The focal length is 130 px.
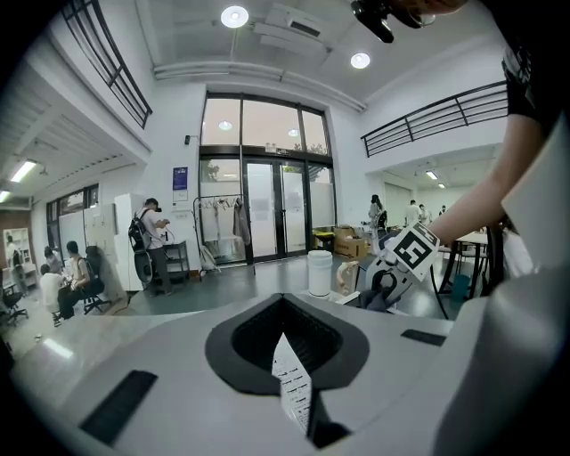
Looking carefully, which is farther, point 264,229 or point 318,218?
point 318,218

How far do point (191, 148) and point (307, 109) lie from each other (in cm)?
341.3

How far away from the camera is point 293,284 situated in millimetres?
2021

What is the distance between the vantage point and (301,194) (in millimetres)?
3301

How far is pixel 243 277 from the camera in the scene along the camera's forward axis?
2.301m

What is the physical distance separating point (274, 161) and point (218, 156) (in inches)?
50.27

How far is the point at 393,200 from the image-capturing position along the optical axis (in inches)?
164.79

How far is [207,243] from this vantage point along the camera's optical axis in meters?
2.607

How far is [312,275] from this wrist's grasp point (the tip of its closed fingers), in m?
0.375

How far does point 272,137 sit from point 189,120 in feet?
6.269

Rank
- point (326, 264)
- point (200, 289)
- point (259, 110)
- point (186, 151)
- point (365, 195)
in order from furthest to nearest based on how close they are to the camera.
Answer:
point (365, 195) → point (259, 110) → point (186, 151) → point (200, 289) → point (326, 264)

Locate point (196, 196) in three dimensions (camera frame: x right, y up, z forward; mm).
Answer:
(-1612, 621, 2296)

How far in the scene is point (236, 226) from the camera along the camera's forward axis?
2.568 meters

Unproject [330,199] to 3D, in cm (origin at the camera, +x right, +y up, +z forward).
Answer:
(140.5, 84.0, 362.0)

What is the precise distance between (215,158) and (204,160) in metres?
0.233

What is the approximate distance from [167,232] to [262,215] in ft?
6.346

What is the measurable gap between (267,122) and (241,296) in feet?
12.419

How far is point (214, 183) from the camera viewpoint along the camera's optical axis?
259.9 centimetres

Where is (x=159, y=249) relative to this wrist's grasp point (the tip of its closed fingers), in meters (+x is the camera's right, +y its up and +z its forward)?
(-1.700, -0.241, 1.393)

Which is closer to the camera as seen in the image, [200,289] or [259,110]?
[200,289]

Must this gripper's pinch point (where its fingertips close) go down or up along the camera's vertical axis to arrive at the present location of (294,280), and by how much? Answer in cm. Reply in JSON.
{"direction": "down", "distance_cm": 81.1}

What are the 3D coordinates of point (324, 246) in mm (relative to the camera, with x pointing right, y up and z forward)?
(1088, -436, 3255)

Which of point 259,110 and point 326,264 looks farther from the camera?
point 259,110

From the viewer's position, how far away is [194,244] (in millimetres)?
2258

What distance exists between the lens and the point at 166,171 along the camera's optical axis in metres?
1.991

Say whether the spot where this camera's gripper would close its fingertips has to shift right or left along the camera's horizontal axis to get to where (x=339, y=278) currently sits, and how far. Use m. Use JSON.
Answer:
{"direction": "right", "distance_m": 0.326}

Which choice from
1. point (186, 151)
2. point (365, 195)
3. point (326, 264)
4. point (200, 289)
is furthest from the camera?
point (365, 195)
